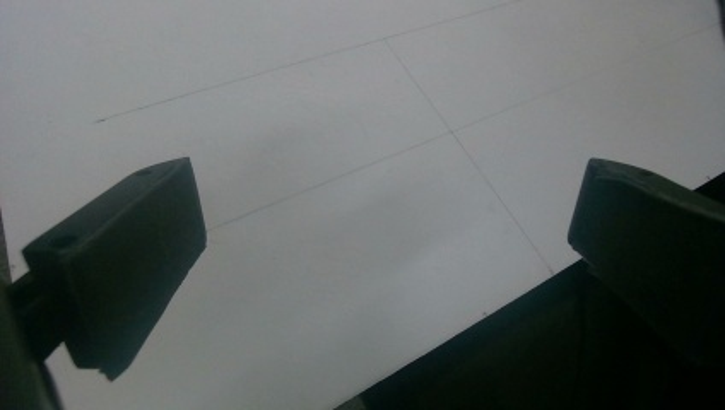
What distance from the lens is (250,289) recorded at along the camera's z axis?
0.19 meters

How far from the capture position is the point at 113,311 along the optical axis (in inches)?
2.38

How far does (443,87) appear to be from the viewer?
26.3 centimetres

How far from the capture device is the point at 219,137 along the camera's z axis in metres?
0.22

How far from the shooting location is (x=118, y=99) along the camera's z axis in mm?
225

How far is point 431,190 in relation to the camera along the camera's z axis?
0.23 m

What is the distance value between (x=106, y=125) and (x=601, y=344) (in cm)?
30.6

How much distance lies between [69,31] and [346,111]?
19.0 cm

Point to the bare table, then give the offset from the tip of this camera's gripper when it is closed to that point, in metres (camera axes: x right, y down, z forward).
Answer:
(385, 238), offset (0.008, 0.023, 0.101)

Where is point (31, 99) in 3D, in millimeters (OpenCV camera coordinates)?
(-195, -62, 217)

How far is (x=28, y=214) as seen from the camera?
18.9cm

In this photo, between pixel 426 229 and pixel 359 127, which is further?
pixel 359 127

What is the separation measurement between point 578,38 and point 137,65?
1.099 ft

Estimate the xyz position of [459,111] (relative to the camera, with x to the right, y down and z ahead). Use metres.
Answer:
(0.066, -0.064, 0.256)

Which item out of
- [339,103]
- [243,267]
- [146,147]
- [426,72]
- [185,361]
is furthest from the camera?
[426,72]

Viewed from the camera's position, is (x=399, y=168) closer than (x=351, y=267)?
No

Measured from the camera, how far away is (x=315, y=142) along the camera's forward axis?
0.755ft

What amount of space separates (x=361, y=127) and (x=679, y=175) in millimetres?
223
